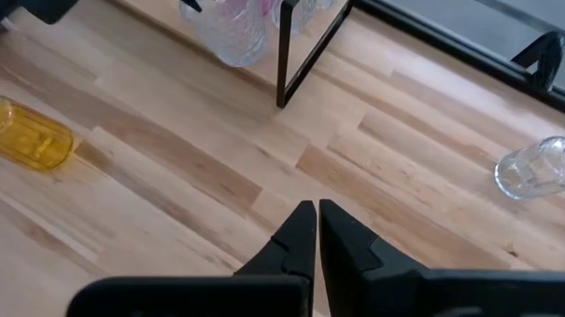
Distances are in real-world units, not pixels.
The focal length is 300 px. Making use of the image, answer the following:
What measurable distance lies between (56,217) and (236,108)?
0.830 feet

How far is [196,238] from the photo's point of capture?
35.8 cm

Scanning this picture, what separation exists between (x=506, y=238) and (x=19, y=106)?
58.1 centimetres

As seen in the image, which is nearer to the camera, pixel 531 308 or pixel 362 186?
pixel 531 308

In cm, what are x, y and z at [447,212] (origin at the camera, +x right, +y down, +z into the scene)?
(21.0, 6.8, 37.8)

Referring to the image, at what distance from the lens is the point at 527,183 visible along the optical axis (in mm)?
355

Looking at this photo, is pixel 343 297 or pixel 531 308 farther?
pixel 343 297

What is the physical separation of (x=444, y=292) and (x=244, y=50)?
308 millimetres

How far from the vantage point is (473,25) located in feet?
5.109

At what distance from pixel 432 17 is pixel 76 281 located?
1.816 metres

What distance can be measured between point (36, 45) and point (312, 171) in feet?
1.400

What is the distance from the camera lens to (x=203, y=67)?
16.92 inches

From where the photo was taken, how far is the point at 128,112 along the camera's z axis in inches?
15.92

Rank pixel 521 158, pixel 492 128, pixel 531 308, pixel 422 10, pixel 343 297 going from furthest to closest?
1. pixel 422 10
2. pixel 492 128
3. pixel 521 158
4. pixel 343 297
5. pixel 531 308

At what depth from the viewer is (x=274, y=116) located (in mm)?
411

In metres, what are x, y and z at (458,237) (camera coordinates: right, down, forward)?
(0.218, 0.098, 0.368)

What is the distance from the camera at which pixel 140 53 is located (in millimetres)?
433

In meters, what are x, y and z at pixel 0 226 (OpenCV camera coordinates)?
(-0.327, 0.079, 0.353)

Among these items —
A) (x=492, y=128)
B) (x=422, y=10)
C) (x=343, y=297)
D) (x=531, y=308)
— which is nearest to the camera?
(x=531, y=308)

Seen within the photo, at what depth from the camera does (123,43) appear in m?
0.437

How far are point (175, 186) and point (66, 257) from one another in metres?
0.141

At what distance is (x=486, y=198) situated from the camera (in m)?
0.385

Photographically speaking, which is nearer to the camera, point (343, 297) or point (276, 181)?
point (343, 297)
